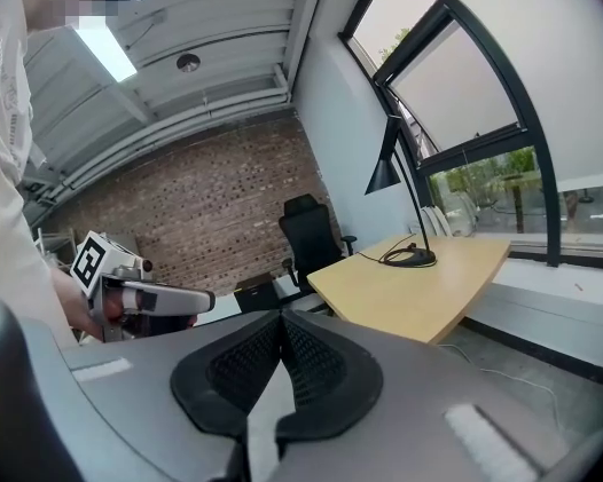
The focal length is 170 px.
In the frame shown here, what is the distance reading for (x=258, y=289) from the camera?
1.700m

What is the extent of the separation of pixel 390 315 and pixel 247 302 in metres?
1.579

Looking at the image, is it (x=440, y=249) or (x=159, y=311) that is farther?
(x=440, y=249)

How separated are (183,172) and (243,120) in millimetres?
1079

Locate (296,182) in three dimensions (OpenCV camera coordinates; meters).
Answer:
(-0.059, -0.767, 2.182)

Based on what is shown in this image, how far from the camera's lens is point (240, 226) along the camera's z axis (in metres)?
2.056

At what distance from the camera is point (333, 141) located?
1.676 m

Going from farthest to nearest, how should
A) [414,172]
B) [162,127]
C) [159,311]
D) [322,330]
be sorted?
[162,127], [414,172], [159,311], [322,330]

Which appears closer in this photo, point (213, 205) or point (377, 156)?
point (377, 156)

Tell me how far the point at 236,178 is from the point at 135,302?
214.9 cm

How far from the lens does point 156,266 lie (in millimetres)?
1832

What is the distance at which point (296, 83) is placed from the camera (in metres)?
1.734

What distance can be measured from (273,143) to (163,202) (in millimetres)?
1672

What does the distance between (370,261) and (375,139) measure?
0.978m

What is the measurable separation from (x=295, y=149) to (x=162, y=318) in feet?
7.842

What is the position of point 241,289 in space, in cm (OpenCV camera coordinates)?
(-62.0, 51.4, 171.5)

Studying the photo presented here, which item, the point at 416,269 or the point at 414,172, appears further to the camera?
the point at 414,172

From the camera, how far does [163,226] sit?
1.817 metres

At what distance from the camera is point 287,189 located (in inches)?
85.09

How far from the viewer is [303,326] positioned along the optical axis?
0.086 meters

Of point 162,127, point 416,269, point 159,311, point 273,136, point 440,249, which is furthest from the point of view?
point 273,136

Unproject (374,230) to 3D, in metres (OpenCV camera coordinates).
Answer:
(0.708, -0.093, 1.633)

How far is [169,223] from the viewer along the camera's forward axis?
1.834m
